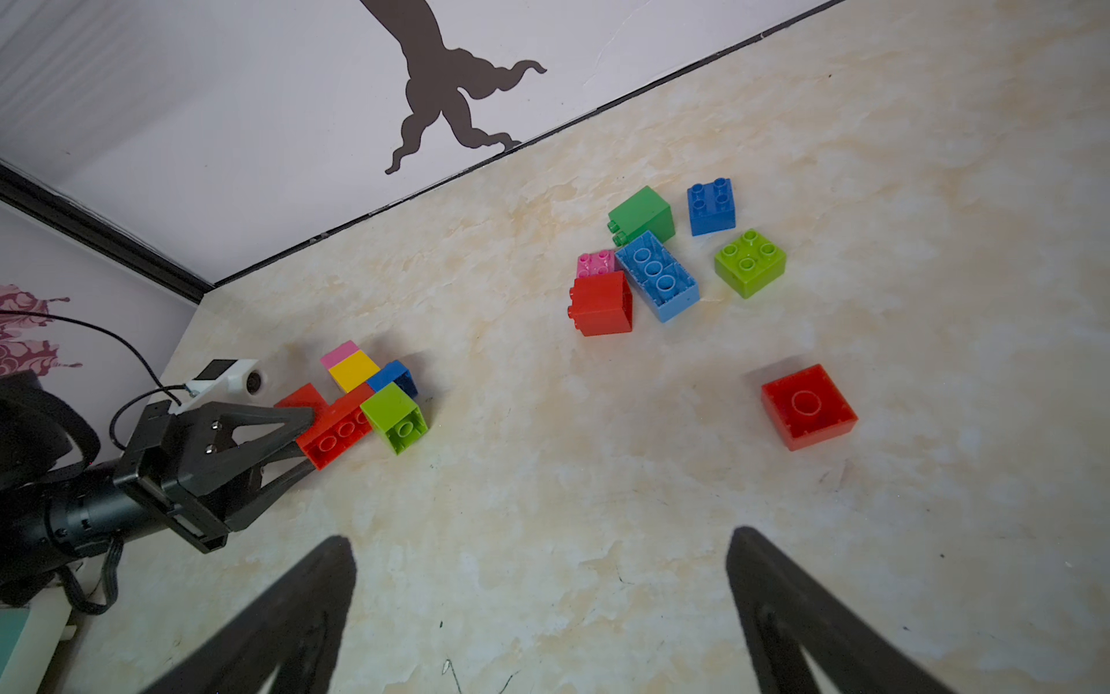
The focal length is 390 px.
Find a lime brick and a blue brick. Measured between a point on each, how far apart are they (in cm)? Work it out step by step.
Lime brick: pixel (749, 261), depth ≈ 26.0 cm
Blue brick: pixel (661, 278), depth ≈ 28.3 cm
Gap in the image plane ≈ 5.3 cm
Depth gap = 28.3 - 26.0 = 2.3 cm
Distance = √(gap in the image plane² + depth gap²) = √(5.3² + 2.3²) = 5.8 cm
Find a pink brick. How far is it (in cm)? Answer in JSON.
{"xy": [595, 264], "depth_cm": 32.0}
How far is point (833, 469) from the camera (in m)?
0.208
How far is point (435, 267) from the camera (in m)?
0.444
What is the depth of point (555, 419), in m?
0.291
